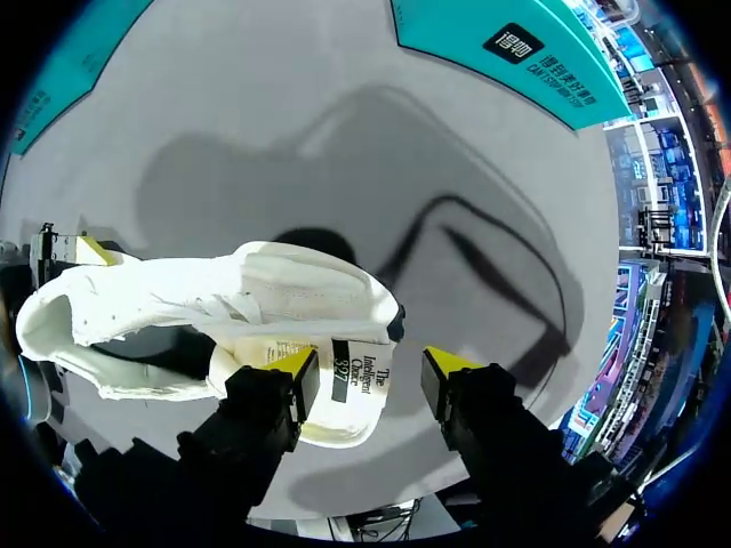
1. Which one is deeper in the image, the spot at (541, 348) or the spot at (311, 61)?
spot at (541, 348)
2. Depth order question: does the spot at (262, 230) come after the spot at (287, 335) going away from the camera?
yes
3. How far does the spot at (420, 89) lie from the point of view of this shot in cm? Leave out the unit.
19.1
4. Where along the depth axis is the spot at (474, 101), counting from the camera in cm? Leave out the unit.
20.9
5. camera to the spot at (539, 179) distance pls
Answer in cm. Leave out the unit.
24.3
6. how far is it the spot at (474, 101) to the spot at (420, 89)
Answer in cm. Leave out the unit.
7.0
